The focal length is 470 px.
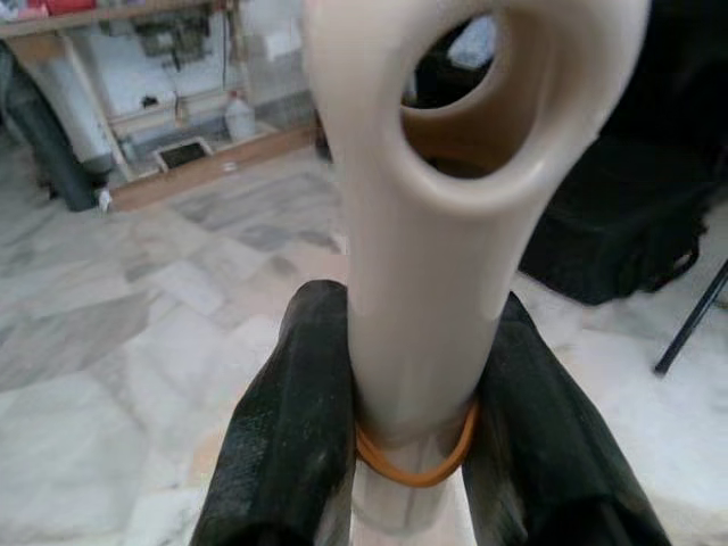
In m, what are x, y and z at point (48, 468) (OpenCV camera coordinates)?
(-0.665, 0.412, 0.963)

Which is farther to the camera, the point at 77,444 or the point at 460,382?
the point at 77,444

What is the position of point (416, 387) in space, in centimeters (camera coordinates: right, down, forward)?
(0.7, 1.6, 6.4)

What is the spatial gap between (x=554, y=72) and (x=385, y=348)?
4.4cm

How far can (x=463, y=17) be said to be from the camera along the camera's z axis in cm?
7.3

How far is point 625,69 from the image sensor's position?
0.208 feet

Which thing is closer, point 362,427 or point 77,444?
point 362,427

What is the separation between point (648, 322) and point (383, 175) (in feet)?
3.974

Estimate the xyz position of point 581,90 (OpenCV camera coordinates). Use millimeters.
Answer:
(29, -24, 62)

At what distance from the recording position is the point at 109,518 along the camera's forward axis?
0.874 m

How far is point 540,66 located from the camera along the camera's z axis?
65 millimetres

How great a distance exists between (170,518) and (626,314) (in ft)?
3.540

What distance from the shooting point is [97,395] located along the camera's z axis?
1.102 meters

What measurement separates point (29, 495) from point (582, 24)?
3.980 feet

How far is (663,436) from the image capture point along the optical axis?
2.856 feet

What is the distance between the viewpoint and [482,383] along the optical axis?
0.071 metres

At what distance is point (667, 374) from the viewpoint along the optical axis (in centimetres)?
96.2

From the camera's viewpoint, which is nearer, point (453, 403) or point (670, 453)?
point (453, 403)

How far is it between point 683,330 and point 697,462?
241 mm

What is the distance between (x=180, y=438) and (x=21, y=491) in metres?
0.315

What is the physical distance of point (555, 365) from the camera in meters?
0.074
